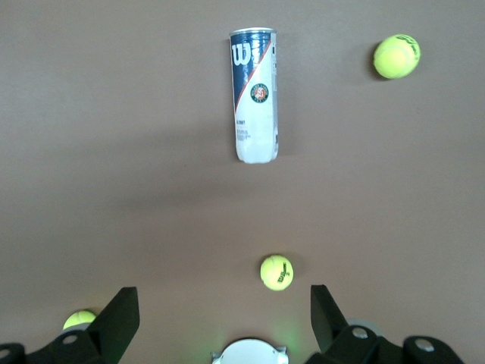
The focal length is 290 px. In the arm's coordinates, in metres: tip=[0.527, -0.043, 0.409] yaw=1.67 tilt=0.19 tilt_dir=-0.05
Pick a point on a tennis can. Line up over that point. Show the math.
Tennis can: at (256, 95)
Where the gripper would land: (241, 154)
Error right in the picture ≈ 0.025 m
Error up in the picture ≈ 0.099 m
Picture right, in the arm's axes = (cos(yaw), sin(yaw)) = (cos(1.67), sin(1.67)) = (-0.099, 0.995)
Picture up, in the arm's axes = (-sin(yaw), cos(yaw)) = (-0.995, -0.099)
Move = error right × picture right + error up × picture up = 0.025 × (-0.099, 0.995) + 0.099 × (-0.995, -0.099) = (-0.101, 0.015) m
Target = tip + move = (0.527, -0.043) + (-0.101, 0.015) = (0.426, -0.028) m
Distance to move = √((-0.101)² + 0.015²) = 0.102 m
Lined up already (within 0.02 m)? 0.102 ≥ 0.02, so no
